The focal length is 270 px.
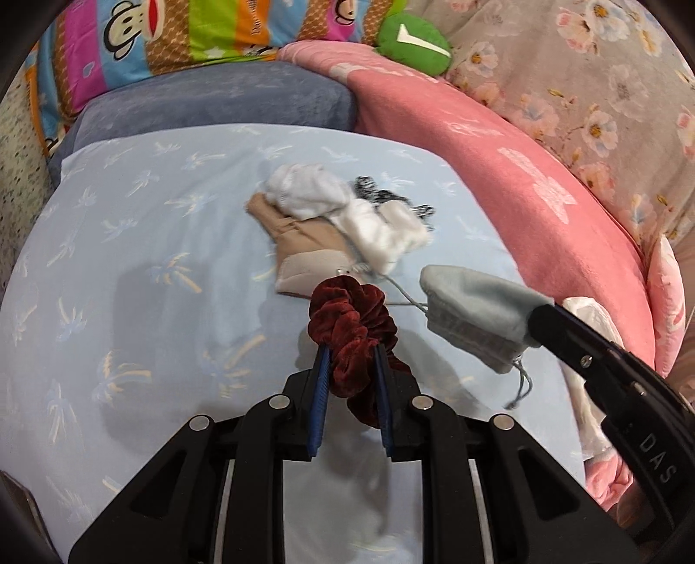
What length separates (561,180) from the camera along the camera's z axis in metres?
0.568

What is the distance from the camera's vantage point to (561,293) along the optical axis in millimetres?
397

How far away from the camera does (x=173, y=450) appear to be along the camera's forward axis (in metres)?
0.051

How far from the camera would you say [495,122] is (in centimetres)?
66.7

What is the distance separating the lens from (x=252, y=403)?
0.151 meters

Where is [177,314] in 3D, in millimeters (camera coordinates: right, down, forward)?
(-132, 23, 168)

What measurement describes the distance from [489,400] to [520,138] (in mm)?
859

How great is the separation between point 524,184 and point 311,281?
448mm

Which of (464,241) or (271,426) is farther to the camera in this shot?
(464,241)

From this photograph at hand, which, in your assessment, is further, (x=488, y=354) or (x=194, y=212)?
(x=194, y=212)

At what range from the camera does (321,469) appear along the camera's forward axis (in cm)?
13.9

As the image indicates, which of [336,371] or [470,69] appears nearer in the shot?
[336,371]

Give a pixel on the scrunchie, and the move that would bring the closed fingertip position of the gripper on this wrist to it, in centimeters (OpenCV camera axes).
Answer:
(352, 326), offset (0.0, -1.6, -1.3)

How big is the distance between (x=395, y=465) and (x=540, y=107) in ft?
3.915

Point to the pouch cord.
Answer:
(524, 383)

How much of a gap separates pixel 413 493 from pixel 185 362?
0.183 meters

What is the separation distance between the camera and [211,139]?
0.295m

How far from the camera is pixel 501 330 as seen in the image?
118mm

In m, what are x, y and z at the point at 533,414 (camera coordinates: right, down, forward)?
(0.179, 0.129, 0.197)
